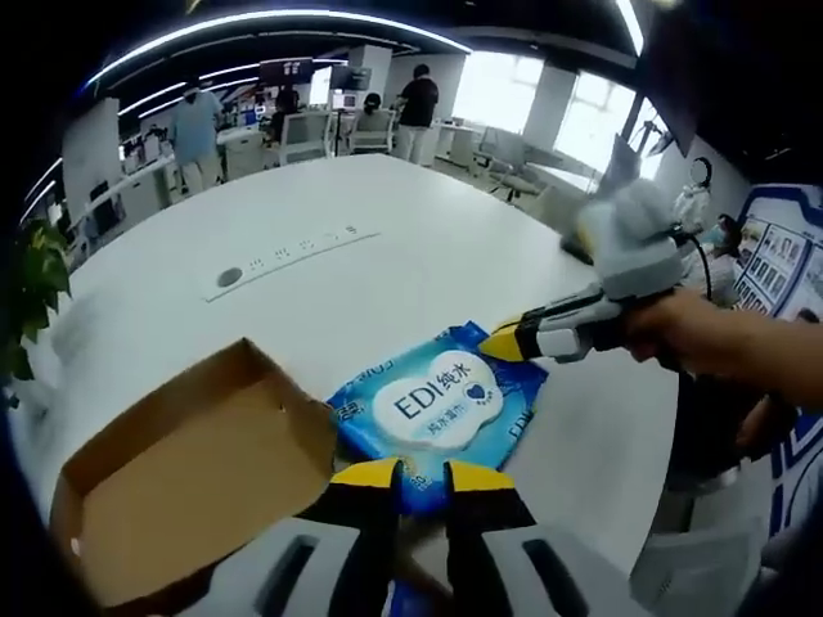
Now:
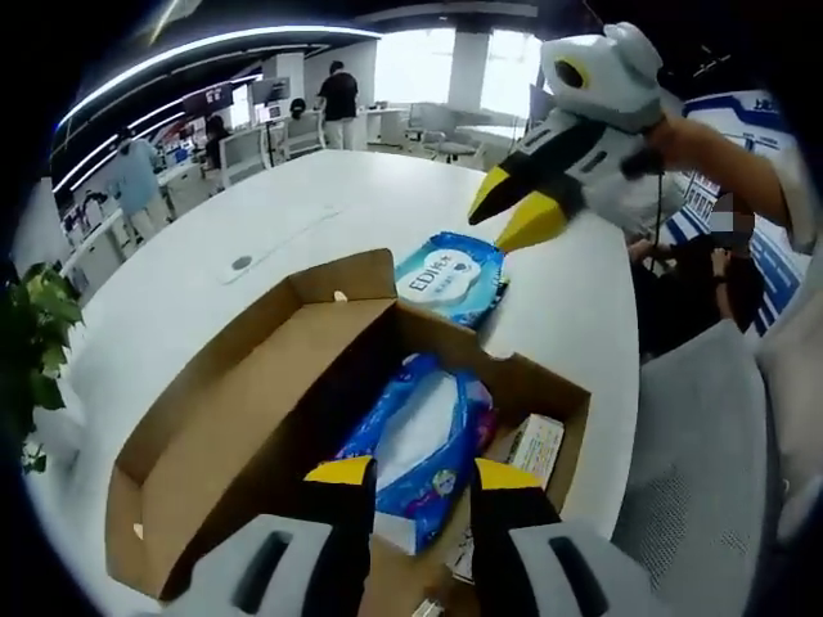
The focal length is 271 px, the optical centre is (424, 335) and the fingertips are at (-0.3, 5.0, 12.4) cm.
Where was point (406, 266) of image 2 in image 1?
[404, 365]
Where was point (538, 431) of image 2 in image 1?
out of view
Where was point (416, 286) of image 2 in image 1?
[404, 407]
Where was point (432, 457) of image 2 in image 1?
out of view
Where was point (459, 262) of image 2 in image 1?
[477, 383]
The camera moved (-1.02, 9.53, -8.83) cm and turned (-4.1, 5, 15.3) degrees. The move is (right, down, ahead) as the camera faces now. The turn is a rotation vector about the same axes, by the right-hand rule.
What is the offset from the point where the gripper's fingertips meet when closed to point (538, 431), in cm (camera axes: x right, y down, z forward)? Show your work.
Same point in image 1: out of view, so can't triangulate
Depth ≈ 15.9 cm
Right of the camera ≈ 7.5 cm
Down from the camera ≈ 6.3 cm
Offset = (right, down, depth) - fingertips = (7.5, 6.3, 15.9) - (-0.3, 5.0, 12.4) = (7.8, 1.3, 3.5) cm
Is that point where the fingertips would close? no
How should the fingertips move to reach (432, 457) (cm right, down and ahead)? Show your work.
Same point in image 1: out of view, so can't triangulate
Depth ≈ 15.3 cm
Right of the camera ≈ 0.5 cm
Down from the camera ≈ 7.4 cm
Offset = (right, down, depth) - fingertips = (0.5, 7.4, 15.3) - (-0.3, 5.0, 12.4) = (0.8, 2.4, 2.9) cm
Is that point where the fingertips would close? no
